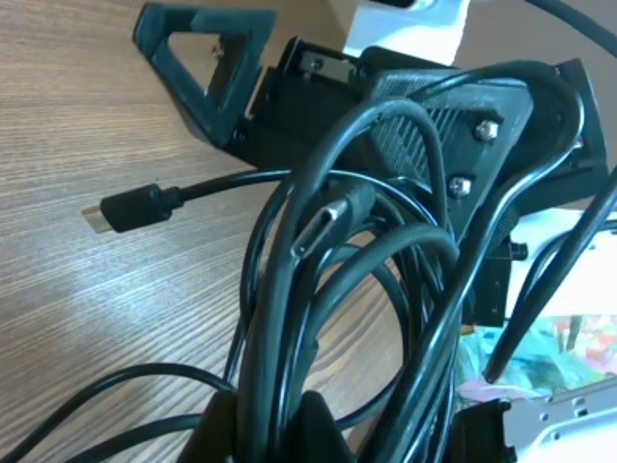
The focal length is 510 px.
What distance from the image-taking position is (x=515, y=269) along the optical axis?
30.7 cm

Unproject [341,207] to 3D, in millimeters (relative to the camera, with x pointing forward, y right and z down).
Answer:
(105, 6, -5)

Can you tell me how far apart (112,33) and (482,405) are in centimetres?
46.8

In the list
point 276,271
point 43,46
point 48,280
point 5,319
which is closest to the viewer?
point 276,271

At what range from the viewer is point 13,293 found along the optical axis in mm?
290

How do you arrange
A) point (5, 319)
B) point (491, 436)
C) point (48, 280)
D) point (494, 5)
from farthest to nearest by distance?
1. point (494, 5)
2. point (491, 436)
3. point (48, 280)
4. point (5, 319)

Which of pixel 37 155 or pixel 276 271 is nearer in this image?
pixel 276 271

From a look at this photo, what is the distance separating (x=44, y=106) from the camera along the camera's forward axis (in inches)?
13.83

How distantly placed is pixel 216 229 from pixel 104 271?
135 millimetres

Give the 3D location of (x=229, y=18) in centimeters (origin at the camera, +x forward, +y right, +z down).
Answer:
(20.9, -3.3, -8.8)

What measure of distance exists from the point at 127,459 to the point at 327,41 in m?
0.737

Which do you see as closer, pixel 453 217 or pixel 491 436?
pixel 453 217

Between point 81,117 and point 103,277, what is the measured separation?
0.125m

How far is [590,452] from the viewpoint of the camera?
398 mm

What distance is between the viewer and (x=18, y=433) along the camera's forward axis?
26.6 cm

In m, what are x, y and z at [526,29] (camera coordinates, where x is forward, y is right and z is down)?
(0.834, 0.342, -0.319)

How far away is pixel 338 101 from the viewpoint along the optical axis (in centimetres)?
23.8

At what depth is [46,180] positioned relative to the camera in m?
0.333

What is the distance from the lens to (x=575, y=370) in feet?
7.506

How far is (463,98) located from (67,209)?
27.3 cm

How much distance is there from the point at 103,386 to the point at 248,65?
22.1cm

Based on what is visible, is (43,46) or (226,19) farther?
(43,46)

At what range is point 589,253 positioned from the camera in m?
0.302
